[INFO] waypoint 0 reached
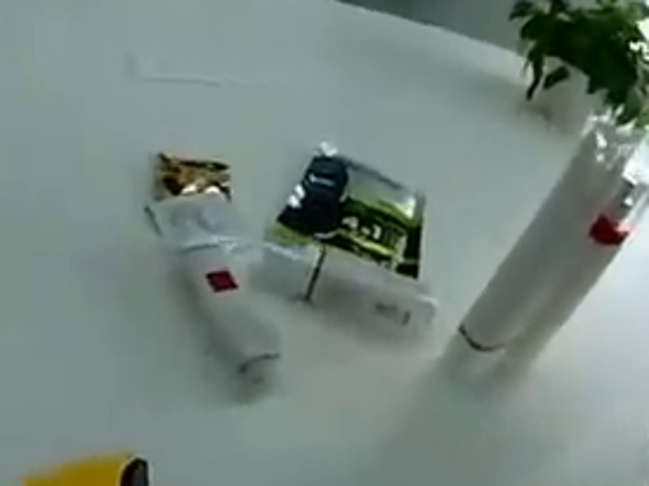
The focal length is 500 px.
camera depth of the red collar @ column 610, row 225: 27 centimeters
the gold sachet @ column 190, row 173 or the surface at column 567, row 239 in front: the surface at column 567, row 239
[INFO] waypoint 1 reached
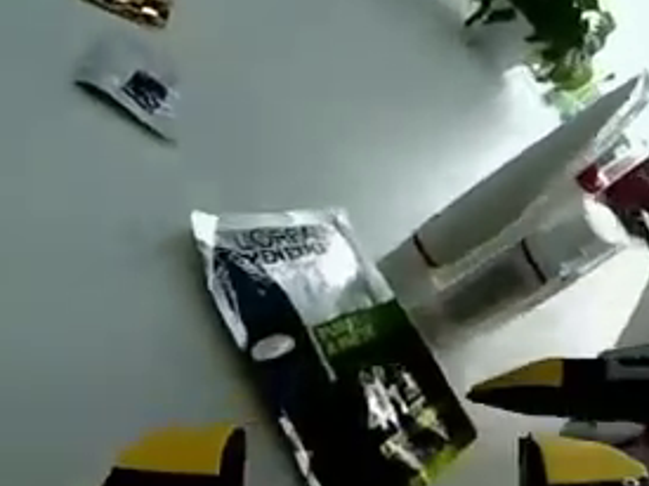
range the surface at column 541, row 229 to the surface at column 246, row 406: 17 centimeters
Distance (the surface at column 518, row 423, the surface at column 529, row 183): 17 centimeters
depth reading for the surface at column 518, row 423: 31 centimeters
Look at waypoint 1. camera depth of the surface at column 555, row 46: 87 centimeters
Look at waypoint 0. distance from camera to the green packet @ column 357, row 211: 43 centimeters
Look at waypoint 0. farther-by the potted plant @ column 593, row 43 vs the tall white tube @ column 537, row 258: 59 centimeters
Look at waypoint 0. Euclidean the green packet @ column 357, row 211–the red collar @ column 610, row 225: 22 centimeters
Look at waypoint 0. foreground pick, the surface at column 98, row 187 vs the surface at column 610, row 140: the surface at column 610, row 140
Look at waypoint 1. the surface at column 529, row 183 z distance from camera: 24 centimeters
